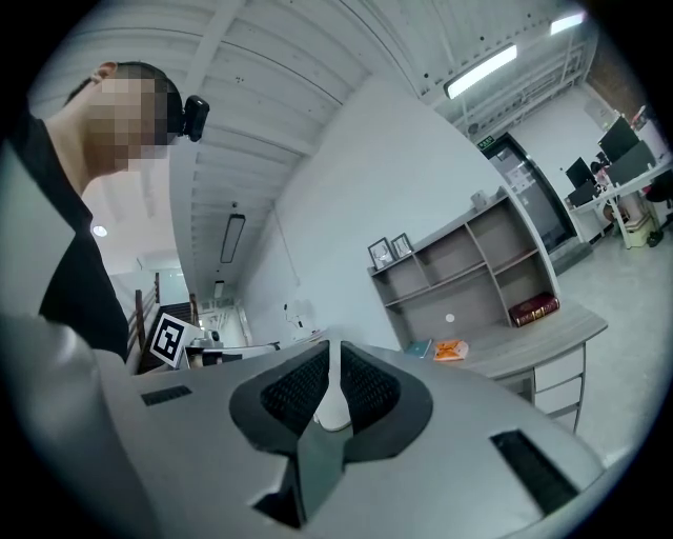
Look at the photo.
point (270, 206) depth estimate ... 2.22 m
point (276, 298) z distance from camera ... 2.35 m
camera range to point (422, 228) ... 0.89 m
depth of point (262, 306) ... 2.82 m
point (319, 308) z-depth ... 1.63 m
